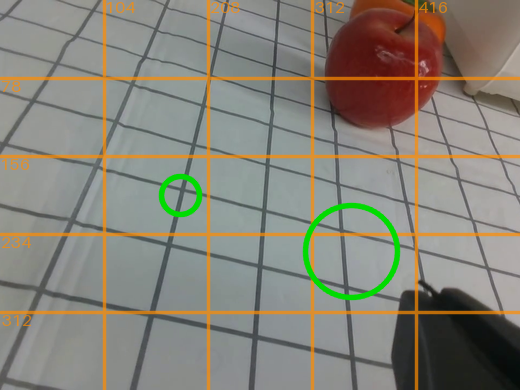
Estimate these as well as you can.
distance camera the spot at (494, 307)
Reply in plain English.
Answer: The camera is 284 mm from the spot at (494, 307).
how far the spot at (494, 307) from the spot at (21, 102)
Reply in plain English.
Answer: Best guess: 294 mm.
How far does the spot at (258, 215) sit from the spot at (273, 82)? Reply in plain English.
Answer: It's about 142 mm.
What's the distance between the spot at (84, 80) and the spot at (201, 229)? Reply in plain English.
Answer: Straight line: 131 mm.
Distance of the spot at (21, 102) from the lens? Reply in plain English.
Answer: The camera is 275 mm from the spot at (21, 102).
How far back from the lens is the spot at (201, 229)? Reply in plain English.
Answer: Roughly 252 mm from the viewpoint.
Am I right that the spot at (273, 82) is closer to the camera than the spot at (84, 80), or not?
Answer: No.
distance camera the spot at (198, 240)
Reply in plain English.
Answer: Approximately 247 mm.
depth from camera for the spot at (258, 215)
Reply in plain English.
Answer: That's 273 mm.
